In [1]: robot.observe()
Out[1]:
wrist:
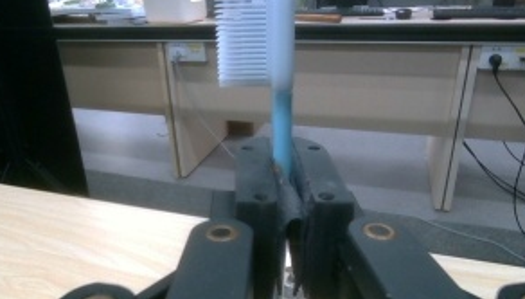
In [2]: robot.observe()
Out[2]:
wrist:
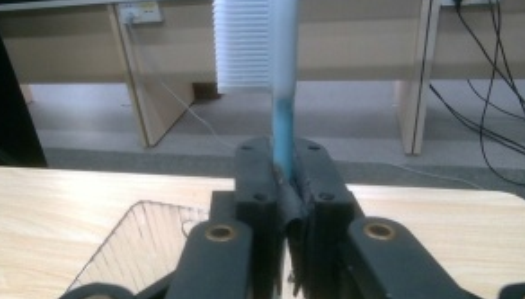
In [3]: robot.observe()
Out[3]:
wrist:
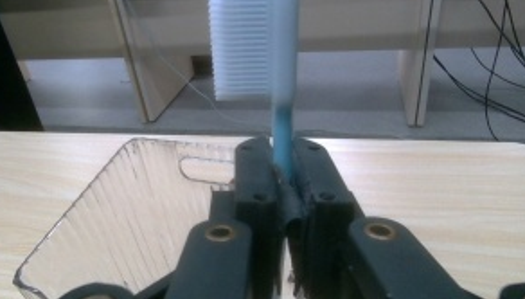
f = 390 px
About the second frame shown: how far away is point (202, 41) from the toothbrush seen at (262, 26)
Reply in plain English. Best guess: 1.5 metres.
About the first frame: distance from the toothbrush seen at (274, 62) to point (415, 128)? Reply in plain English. Approximately 1.6 metres.
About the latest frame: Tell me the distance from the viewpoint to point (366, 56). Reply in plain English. 2.3 metres.
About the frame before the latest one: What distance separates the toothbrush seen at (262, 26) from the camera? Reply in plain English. It's about 0.1 metres away.
